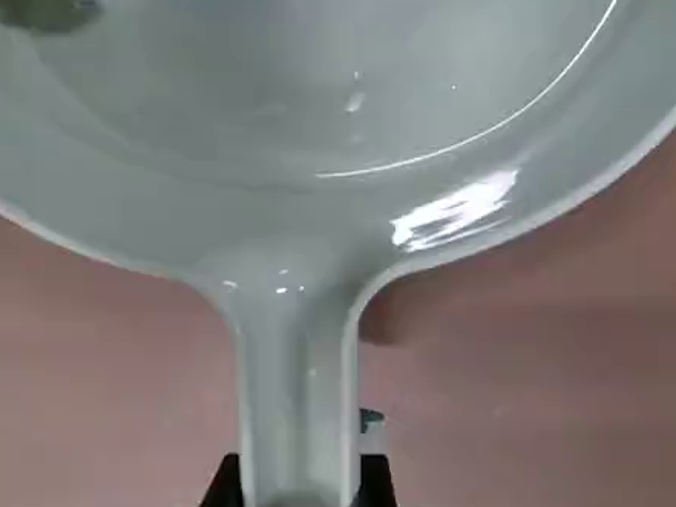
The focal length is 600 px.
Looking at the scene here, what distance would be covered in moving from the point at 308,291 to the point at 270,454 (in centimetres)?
3.9

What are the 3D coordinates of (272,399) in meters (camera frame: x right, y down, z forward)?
(-0.015, 0.034, 0.138)

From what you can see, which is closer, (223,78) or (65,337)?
(223,78)

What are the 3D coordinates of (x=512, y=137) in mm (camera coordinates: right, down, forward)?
(53, -35, 179)

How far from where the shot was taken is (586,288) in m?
0.219

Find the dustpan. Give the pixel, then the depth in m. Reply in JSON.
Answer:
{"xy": [311, 71], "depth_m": 0.194}

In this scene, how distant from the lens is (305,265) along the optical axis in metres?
0.150

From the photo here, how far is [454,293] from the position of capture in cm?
22.4

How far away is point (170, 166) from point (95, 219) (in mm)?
38

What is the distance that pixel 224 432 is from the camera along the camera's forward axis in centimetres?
25.7

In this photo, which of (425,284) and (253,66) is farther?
(425,284)

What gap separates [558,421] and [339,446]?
14.2 centimetres

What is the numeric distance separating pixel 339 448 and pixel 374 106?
10.9 centimetres

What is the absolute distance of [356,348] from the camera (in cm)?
14.1

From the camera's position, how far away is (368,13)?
7.49 inches

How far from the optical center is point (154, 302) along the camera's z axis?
9.30 inches

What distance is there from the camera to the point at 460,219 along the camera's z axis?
0.526 ft

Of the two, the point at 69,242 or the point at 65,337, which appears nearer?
the point at 69,242
